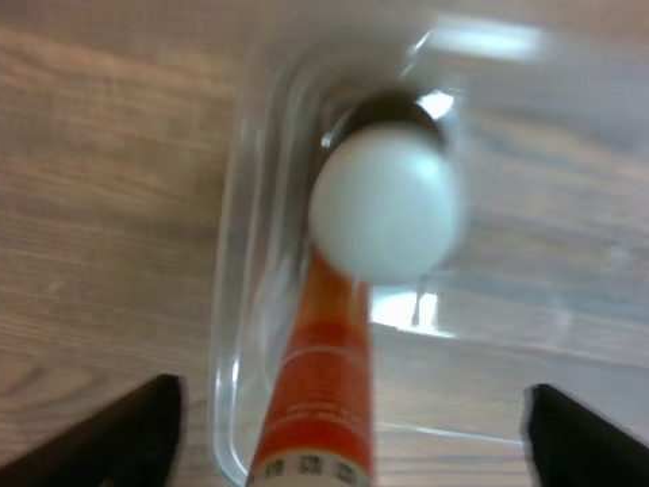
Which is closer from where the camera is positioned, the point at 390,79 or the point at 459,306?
the point at 390,79

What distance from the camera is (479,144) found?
18.8 cm

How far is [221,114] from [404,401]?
0.17 metres

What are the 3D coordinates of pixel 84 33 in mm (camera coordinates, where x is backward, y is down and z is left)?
(-185, -86, 98)

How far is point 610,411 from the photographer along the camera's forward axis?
0.23m

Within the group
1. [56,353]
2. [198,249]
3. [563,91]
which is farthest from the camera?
[56,353]

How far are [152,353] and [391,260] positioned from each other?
18.3 cm

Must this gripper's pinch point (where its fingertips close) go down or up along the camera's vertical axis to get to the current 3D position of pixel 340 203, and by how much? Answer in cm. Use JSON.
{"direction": "up", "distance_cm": 4.2}

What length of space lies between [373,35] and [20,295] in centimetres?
20.6

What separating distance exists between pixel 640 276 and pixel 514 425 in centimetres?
10.1

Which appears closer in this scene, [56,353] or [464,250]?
[464,250]

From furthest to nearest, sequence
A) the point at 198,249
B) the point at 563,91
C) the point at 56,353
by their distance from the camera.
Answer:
the point at 56,353
the point at 198,249
the point at 563,91

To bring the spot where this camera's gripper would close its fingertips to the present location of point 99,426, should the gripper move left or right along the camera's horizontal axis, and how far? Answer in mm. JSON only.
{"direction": "left", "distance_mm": 41}

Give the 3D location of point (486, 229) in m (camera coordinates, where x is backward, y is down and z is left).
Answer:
(-0.199, -0.007, -0.075)

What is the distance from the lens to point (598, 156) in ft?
0.61

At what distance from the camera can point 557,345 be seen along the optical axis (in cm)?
21.5

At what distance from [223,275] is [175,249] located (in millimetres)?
25

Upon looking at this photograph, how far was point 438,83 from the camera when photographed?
0.18 metres

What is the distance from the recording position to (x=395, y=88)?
0.18 metres

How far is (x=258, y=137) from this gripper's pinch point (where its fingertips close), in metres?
0.13

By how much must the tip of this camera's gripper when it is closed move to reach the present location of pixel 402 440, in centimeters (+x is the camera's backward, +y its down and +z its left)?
(-14.2, 7.4, -3.7)

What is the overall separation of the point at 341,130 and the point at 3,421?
0.784ft

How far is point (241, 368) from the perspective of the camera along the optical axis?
22.9cm

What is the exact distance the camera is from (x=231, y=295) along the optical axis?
0.711ft

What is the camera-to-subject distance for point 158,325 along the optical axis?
224 mm

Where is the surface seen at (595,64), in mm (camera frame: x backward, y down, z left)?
(-175, -75, -113)

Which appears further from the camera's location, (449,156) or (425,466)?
(425,466)
